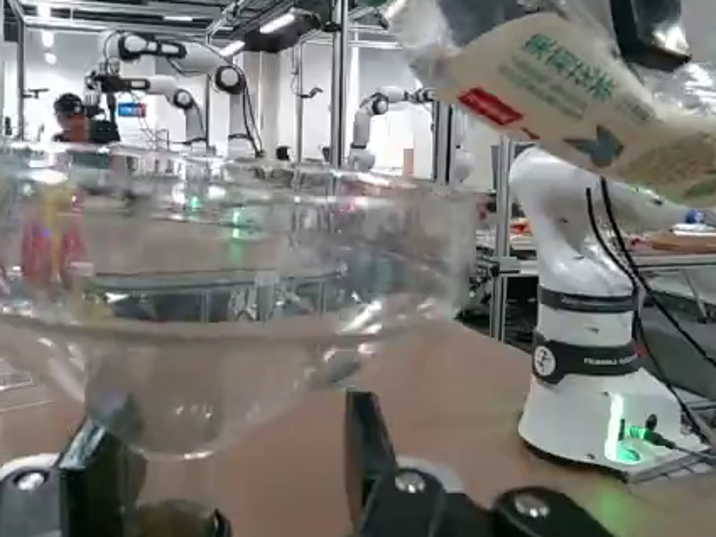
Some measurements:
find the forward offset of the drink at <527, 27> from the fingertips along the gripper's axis Around 0.044 m to go.
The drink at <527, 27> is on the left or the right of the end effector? Pretty sure it's right.
